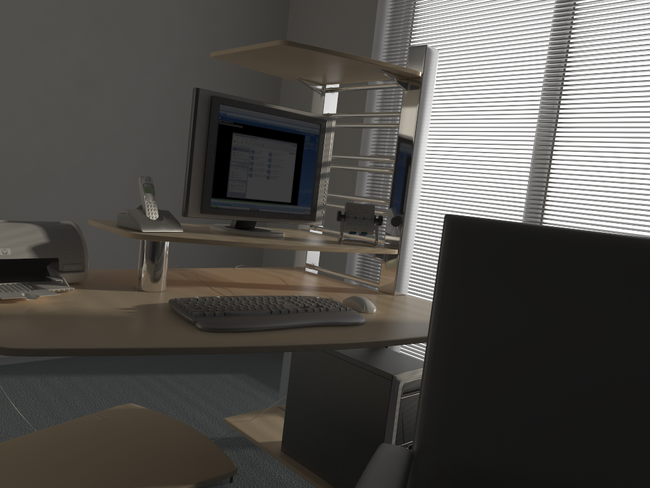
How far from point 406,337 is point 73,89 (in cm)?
236

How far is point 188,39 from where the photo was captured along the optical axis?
3266 millimetres

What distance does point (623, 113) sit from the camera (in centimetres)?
228

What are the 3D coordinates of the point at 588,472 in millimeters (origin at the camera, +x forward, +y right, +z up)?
(753, 352, -305)

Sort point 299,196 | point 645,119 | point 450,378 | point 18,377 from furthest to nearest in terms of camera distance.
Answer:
point 18,377, point 645,119, point 299,196, point 450,378

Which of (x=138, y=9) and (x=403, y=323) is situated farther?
(x=138, y=9)

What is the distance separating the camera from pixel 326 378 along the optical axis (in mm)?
1807

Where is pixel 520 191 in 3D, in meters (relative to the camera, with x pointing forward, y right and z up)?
(2.70, 0.94, 0.25)

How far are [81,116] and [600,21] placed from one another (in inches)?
98.4

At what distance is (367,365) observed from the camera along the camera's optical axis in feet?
5.51

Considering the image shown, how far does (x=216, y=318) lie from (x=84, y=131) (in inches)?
83.2

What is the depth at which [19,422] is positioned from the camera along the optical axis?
7.38ft

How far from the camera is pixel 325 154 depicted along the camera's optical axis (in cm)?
193

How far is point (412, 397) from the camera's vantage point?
1656 millimetres

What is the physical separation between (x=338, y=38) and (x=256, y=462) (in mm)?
2422

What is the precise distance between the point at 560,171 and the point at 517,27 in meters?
0.70

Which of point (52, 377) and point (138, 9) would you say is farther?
point (138, 9)

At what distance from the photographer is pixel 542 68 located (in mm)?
2527

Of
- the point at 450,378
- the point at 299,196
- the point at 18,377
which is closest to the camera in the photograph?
the point at 450,378

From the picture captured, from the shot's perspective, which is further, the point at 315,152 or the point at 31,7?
the point at 31,7

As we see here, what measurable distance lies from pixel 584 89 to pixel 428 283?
1.16 meters

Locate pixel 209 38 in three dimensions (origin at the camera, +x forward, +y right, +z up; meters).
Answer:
(3.36, -0.69, 1.22)

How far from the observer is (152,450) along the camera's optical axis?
5.20ft
